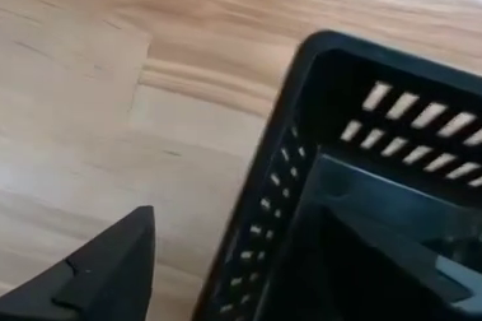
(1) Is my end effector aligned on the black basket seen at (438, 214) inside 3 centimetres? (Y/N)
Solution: N
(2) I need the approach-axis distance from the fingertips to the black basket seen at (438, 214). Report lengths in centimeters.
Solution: 1.9
